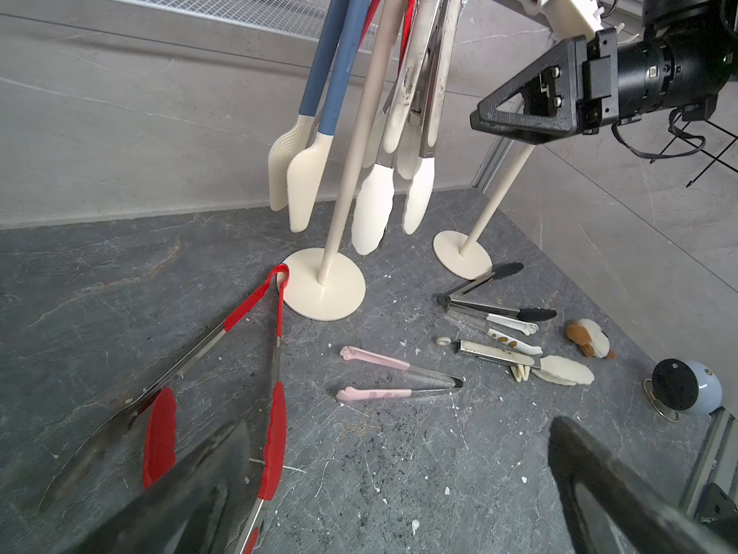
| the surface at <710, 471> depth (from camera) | 46.6 cm |
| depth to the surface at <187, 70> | 42.3 cm |
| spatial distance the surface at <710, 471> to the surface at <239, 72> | 93.6 cm |
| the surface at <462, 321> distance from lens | 53.3 cm |
